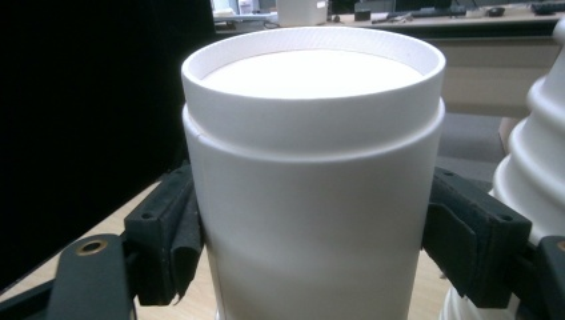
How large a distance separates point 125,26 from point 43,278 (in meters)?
0.818

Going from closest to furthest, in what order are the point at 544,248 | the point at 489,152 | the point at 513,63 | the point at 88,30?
the point at 544,248 < the point at 88,30 < the point at 513,63 < the point at 489,152

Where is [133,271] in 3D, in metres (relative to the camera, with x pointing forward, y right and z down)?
(0.065, -0.034, 0.025)

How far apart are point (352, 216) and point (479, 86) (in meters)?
1.645

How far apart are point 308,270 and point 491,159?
1.928 m

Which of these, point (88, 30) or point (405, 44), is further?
point (88, 30)

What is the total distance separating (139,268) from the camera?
6.8cm

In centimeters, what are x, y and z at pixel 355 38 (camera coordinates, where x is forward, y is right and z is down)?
(8.5, 2.2, -3.6)

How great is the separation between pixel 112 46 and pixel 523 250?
1104mm

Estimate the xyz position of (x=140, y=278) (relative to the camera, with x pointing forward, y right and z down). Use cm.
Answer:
(6.9, -3.4, 2.8)

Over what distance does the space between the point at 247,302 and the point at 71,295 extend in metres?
0.039

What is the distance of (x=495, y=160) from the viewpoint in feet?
5.216

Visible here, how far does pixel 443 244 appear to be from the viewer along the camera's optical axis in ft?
0.266

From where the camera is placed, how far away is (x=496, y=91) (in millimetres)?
1345

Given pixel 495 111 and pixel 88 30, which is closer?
pixel 88 30

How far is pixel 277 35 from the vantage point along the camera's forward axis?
89mm

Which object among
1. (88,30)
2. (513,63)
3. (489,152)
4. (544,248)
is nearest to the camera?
(544,248)

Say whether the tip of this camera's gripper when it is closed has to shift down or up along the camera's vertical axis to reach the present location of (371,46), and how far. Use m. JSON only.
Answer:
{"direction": "up", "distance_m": 0.040}

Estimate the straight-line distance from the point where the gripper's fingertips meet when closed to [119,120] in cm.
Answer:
104.8

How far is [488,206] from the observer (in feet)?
0.233

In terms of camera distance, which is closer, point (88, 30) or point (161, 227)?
point (161, 227)

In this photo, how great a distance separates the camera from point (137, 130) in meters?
1.042

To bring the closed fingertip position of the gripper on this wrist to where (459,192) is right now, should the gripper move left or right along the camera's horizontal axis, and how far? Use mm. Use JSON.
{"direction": "right", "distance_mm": 38}

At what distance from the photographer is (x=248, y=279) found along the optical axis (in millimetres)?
70

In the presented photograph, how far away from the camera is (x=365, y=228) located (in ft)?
0.198

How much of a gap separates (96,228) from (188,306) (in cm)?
24.6

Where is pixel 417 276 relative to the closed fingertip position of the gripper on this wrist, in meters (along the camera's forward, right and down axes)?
(0.232, 0.153, 0.133)
